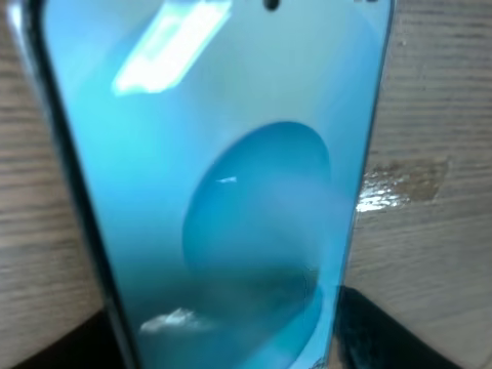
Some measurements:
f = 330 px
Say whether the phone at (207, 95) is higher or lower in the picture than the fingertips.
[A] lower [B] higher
[B]

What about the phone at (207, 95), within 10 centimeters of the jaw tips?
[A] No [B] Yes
[B]

